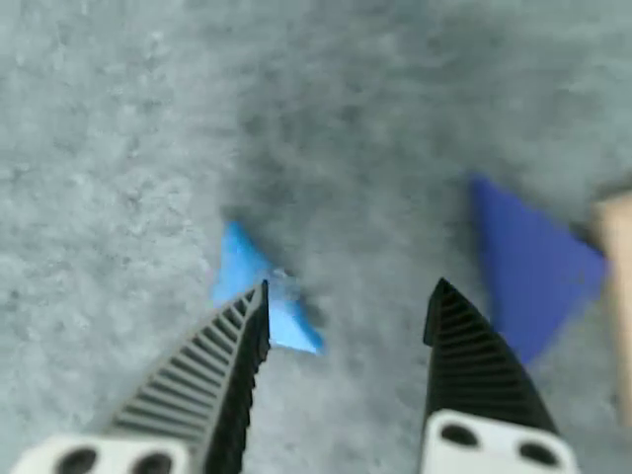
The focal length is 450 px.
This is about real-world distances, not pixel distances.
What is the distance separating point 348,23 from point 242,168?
48mm

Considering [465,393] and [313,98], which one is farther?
[313,98]

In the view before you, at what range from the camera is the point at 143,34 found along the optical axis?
11.9 centimetres

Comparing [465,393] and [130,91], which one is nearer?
[465,393]

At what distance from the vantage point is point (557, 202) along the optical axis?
0.131 meters

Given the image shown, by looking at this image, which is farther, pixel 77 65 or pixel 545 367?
pixel 545 367

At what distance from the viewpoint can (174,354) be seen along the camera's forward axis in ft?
0.310

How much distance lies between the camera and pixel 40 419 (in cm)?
14.4

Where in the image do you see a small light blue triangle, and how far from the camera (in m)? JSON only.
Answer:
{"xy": [240, 265], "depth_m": 0.132}

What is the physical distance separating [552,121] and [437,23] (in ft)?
0.137

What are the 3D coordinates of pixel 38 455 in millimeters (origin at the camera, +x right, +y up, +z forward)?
(-40, -34, 67)

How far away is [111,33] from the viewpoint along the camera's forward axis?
0.389ft

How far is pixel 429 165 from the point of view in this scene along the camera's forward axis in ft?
0.421

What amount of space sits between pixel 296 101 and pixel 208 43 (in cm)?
2.7

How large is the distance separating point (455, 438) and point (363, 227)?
0.068 metres

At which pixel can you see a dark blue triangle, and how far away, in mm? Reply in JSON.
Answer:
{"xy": [529, 268], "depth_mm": 129}

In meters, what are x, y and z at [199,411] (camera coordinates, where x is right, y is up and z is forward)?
(-0.019, -0.032, 0.081)

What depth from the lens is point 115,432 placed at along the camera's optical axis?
76mm

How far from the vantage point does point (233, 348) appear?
0.097 metres
